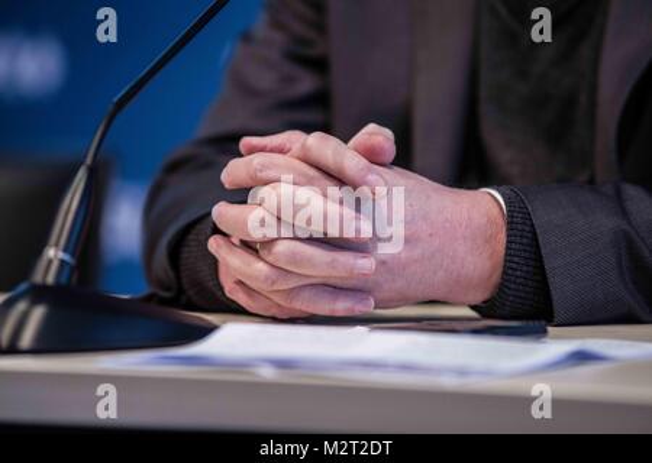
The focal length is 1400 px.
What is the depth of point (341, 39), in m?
1.100
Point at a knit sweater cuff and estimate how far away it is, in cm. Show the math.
Position in the image: (520, 268)
Edge pixels: (516, 188), (520, 319)
Apparent size = √((520 − 516)² + (319 − 188)²) = 131 px
True size ≈ 7.8 cm
Distance = focal length × true size ÷ apparent size = 1400 × 7.8 ÷ 131 = 83.4 cm
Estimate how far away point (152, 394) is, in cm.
60.7
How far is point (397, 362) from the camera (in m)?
0.618
